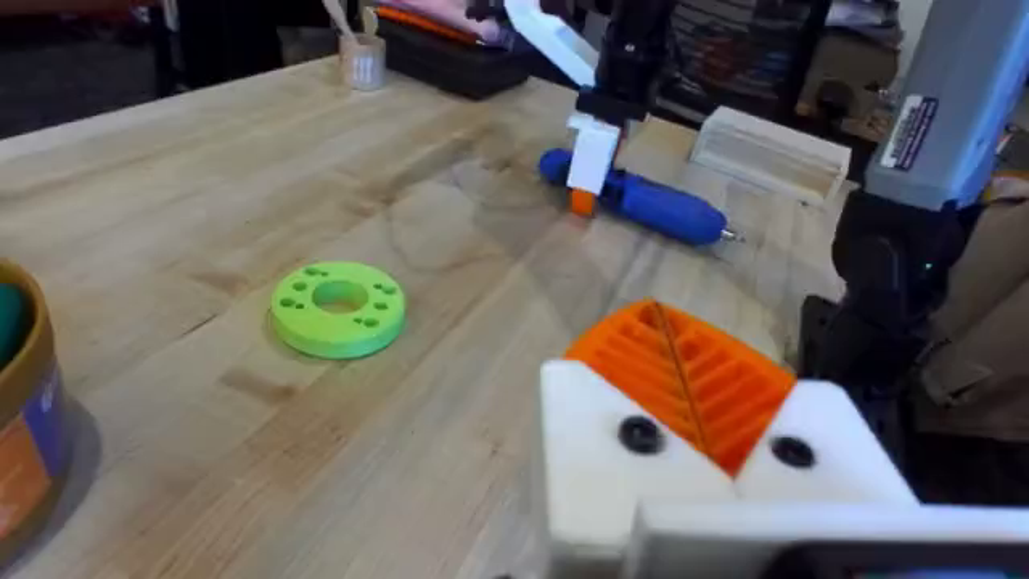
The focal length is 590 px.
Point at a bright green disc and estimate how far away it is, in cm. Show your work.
Position in the image: (338, 299)
Edges: (272, 310), (404, 310)
Span in the image = 404 − 272 = 132 px
Actual span ≈ 8.7 cm
Depth = focal length × actual span / span in the image = 590 × 8.7 / 132 = 38.9 cm
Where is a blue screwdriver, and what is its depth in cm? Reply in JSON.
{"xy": [663, 208], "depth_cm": 59.2}
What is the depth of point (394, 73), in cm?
87.1
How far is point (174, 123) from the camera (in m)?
0.622
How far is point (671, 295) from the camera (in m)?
0.530
